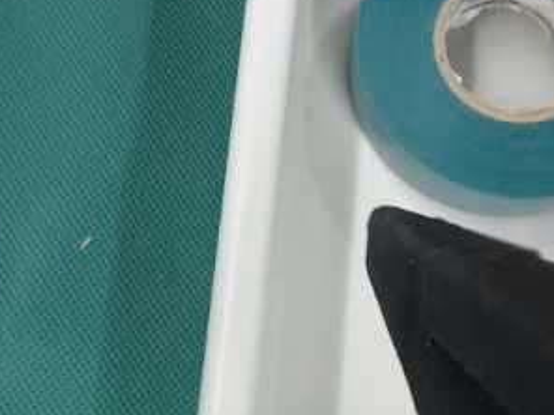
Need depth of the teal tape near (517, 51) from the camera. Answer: 27.8 centimeters
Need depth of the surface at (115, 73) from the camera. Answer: 27.0 centimeters
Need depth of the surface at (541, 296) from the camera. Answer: 11.4 centimeters
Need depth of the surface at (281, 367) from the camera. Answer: 26.3 centimeters
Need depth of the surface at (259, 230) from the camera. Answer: 22.8 centimeters
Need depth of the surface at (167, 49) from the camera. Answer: 27.5 centimeters
